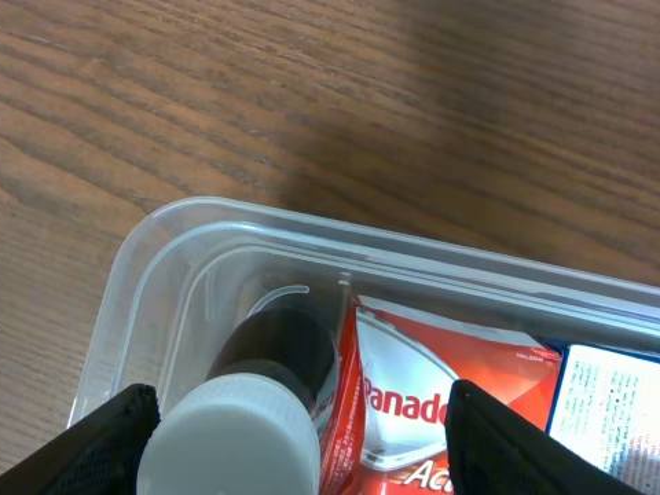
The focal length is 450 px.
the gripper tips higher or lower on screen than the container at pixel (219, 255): Lower.
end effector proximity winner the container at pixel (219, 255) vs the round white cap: The round white cap.
